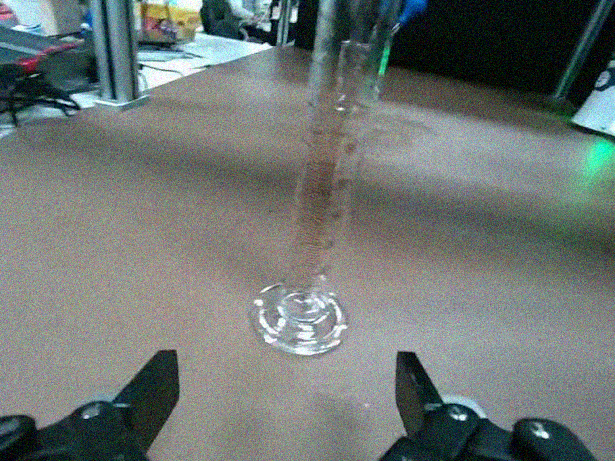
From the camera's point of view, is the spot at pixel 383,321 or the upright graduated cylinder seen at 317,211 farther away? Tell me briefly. The spot at pixel 383,321 is the farther one.
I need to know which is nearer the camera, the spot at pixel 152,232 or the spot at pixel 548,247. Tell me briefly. The closer one is the spot at pixel 152,232.
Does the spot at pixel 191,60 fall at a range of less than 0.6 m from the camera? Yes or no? No
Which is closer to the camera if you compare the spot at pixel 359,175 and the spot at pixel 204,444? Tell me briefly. The spot at pixel 204,444 sits closer.
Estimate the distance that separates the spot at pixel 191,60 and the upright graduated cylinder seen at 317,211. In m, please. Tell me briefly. I get 0.913 m.
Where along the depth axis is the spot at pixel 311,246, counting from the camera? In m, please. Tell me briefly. That's 0.198 m.
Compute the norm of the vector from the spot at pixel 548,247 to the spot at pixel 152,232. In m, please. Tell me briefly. Close to 0.367 m.
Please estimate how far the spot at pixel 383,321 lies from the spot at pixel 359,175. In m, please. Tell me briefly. That's roughly 0.247 m.
